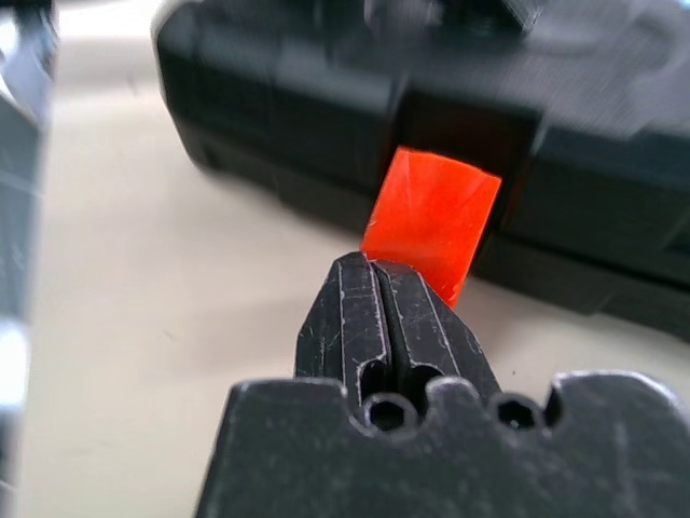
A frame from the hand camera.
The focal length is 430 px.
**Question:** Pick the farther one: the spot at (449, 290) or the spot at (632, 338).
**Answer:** spot at (632, 338)

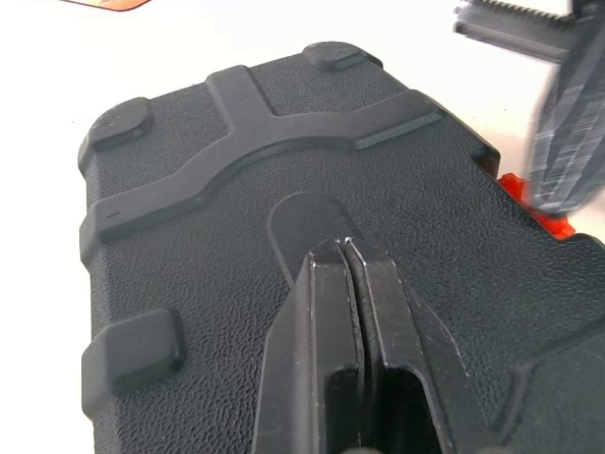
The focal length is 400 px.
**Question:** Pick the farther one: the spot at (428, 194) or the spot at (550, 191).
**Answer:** spot at (428, 194)

